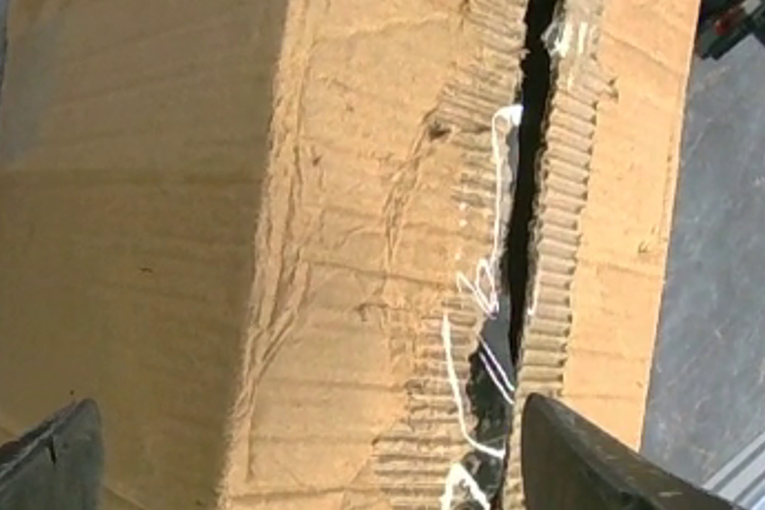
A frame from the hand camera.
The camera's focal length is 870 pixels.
### Is the separation between the box at x=256, y=229 and the tool tip below 6 cm?
1: No
2: Yes
2

